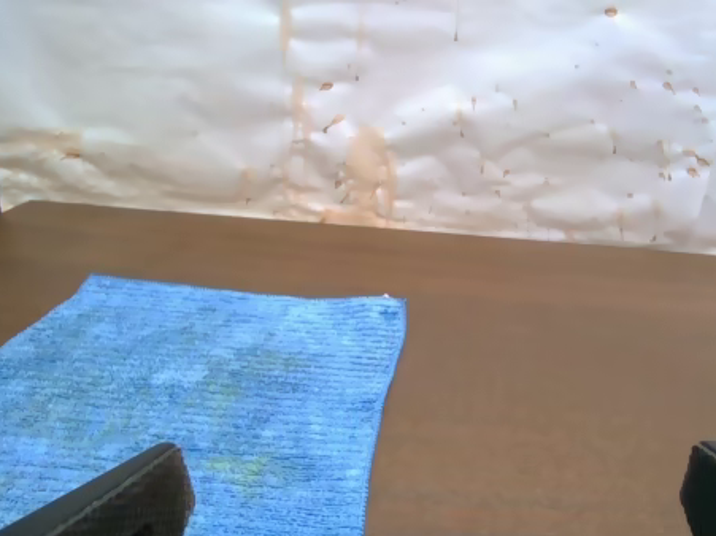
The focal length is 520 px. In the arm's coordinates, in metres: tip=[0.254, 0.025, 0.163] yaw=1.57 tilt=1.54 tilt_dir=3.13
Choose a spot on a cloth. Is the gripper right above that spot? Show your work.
Cloth: pixel (242, 375)
Spot straight below the gripper: below the image
Offset right in the image ≈ -0.135 m
Offset up in the image ≈ 0.222 m
Image right, in the arm's axes = (cos(yaw), sin(yaw)) = (cos(1.57), sin(1.57)) = (0.001, 1.000)
Image up, in the arm's axes = (-sin(yaw), cos(yaw)) = (-1.000, 0.001)
Move = offset right × image right + offset up × image up = -0.135 × (0.001, 1.000) + 0.222 × (-1.000, 0.001) = (-0.222, -0.135) m
New position = tip + move = (0.254, 0.025) + (-0.222, -0.135) = (0.032, -0.110) m
Length of the move = √((-0.222)² + (-0.135)²) = 0.260 m
Lined up (within 0.02 m)? 0.260 ≥ 0.02, so no
